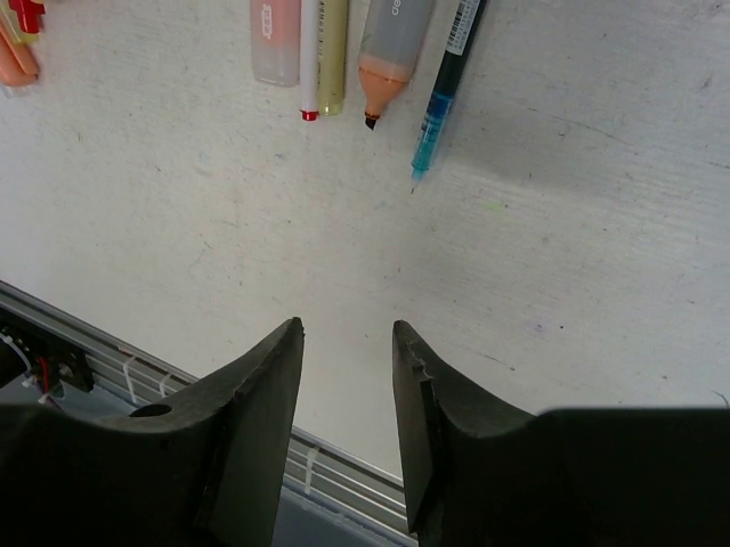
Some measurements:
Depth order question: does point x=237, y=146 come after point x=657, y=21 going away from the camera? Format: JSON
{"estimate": true}
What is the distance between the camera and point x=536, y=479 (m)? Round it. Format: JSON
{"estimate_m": 0.04}
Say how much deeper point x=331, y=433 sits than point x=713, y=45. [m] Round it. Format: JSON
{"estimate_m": 0.22}
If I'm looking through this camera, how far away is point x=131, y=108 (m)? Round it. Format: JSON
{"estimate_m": 0.27}
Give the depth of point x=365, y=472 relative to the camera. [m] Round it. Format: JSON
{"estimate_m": 0.38}
